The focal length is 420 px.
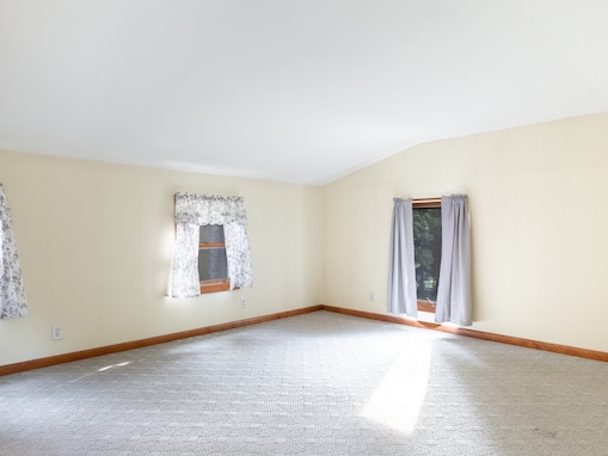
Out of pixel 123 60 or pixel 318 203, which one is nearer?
pixel 123 60

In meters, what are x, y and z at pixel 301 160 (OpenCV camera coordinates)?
(-0.03, -0.82, 5.08)

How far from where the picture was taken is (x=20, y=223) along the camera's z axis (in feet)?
12.2

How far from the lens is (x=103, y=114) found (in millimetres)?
3231

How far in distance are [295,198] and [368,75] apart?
10.7 feet

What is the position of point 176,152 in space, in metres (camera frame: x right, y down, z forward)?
(-1.28, -0.76, 4.22)

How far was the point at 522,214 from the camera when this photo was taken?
4.51 metres

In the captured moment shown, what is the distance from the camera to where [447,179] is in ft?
16.7

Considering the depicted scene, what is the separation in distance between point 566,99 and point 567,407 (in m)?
2.54

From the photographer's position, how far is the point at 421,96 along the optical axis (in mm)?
3485

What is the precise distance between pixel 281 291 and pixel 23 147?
3542 mm

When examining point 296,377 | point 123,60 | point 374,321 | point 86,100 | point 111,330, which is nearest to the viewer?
point 123,60

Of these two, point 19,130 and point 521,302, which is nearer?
point 19,130

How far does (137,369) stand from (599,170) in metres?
4.75

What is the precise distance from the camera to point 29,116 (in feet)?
10.2

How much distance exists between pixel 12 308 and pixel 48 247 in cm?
60

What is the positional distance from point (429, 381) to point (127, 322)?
307 cm

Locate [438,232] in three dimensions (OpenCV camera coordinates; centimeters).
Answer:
(172, 5, 528)

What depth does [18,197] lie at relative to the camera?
370 cm

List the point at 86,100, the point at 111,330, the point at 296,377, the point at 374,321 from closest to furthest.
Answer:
the point at 86,100
the point at 296,377
the point at 111,330
the point at 374,321

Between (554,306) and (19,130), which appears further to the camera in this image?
(554,306)

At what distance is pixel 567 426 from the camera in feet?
8.77

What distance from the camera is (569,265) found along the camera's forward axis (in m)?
4.19
